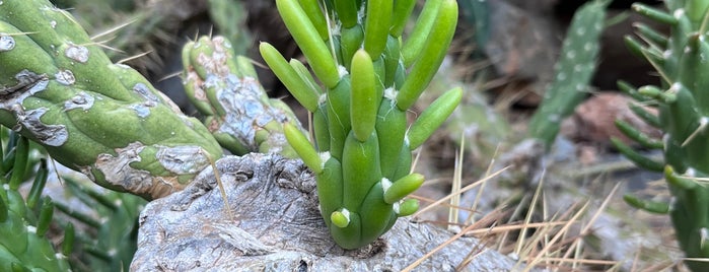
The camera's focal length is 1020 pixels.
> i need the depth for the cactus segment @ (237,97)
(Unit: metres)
0.460 m
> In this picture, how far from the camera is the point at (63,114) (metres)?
0.383 m
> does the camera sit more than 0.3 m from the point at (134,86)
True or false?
True
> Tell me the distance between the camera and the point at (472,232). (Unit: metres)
0.418 m
